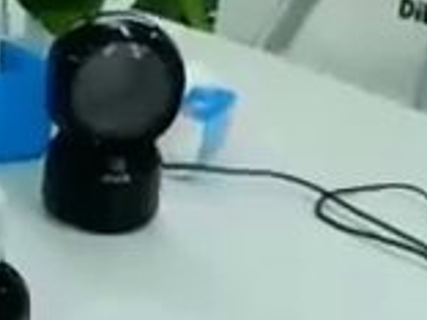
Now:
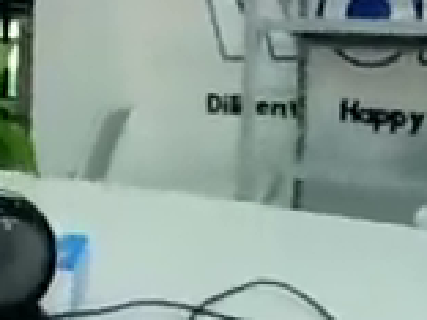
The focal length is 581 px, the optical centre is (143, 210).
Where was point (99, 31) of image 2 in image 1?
out of view
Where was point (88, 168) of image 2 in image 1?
[268, 41]
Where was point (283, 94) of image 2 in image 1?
out of view
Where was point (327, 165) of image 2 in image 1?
out of view
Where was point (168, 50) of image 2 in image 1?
out of view
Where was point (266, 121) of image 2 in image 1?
out of view
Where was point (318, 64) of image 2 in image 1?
out of view
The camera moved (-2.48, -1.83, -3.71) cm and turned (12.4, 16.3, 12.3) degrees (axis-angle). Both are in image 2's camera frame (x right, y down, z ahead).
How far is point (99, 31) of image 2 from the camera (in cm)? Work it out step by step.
Match in image 1: out of view, so can't triangulate
Depth by eye ~ 319.3 cm
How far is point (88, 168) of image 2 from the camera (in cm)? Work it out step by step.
Match in image 1: (268, 41)
Lens distortion: too large to triangulate
Depth by eye ~ 231.2 cm
